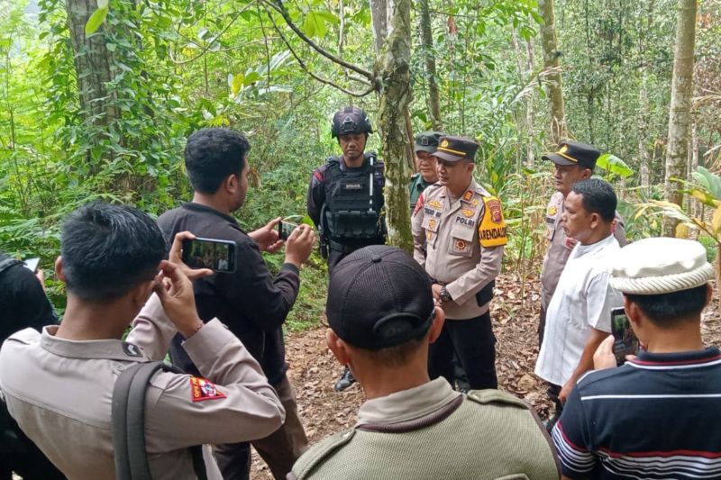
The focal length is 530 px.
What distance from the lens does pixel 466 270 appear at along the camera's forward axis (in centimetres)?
375

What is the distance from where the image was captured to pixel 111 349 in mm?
1465

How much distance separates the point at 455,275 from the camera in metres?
3.76

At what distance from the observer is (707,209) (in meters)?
10.4

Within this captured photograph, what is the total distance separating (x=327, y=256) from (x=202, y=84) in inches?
212

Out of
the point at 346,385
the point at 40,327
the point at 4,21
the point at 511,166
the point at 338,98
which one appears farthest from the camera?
the point at 338,98

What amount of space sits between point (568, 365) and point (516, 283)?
3824mm

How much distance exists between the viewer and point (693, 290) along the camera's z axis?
1.55m

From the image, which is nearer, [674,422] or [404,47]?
[674,422]

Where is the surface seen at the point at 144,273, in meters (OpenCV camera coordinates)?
(-0.63, 0.10, 1.54)

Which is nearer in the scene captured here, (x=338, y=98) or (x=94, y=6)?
(x=94, y=6)

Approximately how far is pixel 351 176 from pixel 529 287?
3059 mm

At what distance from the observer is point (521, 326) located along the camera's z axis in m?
5.64

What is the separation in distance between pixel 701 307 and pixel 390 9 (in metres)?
2.99

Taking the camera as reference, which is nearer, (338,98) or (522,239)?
(522,239)

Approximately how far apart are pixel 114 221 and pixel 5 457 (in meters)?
1.32

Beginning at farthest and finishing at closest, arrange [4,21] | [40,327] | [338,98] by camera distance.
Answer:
[338,98] → [4,21] → [40,327]

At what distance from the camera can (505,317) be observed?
5848mm

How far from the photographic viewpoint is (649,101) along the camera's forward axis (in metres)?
12.2

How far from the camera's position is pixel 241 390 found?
159cm

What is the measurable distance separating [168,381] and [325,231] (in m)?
3.54

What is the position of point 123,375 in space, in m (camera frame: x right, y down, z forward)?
(-0.61, 0.35, 1.37)

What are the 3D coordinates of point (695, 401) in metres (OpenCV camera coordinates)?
(0.92, 0.44, 1.46)
